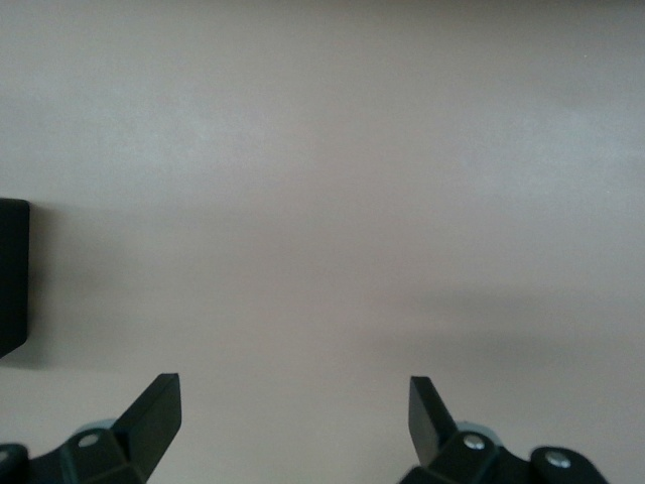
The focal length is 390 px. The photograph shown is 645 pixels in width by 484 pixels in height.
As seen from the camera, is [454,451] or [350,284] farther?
[350,284]

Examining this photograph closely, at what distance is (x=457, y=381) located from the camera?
22.98 inches

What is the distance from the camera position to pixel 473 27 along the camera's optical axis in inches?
20.81

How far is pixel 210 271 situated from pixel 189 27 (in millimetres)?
342

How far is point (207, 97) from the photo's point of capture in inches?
21.46

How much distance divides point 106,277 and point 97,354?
12.1cm

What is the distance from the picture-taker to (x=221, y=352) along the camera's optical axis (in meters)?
0.586

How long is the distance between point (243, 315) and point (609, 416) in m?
0.573

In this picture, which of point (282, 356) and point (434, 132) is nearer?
point (434, 132)

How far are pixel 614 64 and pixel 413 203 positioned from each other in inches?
13.02

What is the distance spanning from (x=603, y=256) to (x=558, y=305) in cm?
9.3

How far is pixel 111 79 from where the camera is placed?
54.4 centimetres

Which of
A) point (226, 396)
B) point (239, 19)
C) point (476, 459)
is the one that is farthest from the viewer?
point (226, 396)

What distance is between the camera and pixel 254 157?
1.816ft

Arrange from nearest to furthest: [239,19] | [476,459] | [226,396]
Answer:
[476,459] < [239,19] < [226,396]

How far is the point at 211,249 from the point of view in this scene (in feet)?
1.869

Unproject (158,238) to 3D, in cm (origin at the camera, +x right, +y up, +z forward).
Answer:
(-24.3, 0.7, 56.9)

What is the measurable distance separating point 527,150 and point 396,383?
0.387 m

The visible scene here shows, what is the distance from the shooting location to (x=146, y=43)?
1.765 ft

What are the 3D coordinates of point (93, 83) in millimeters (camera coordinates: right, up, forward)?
(-327, 226, 545)

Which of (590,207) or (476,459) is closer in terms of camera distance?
(476,459)

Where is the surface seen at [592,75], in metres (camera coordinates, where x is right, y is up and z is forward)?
(0.368, 0.232, 0.532)

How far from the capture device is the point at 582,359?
0.577 metres
